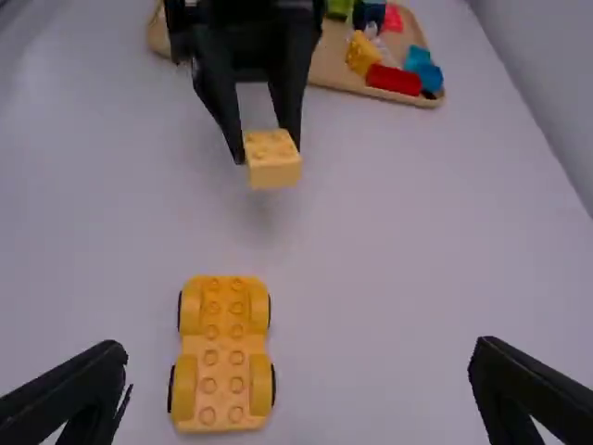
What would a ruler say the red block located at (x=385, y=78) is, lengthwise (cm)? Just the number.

7.0

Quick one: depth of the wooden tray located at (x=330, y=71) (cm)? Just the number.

46.2

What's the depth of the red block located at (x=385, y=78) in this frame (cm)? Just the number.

45.0

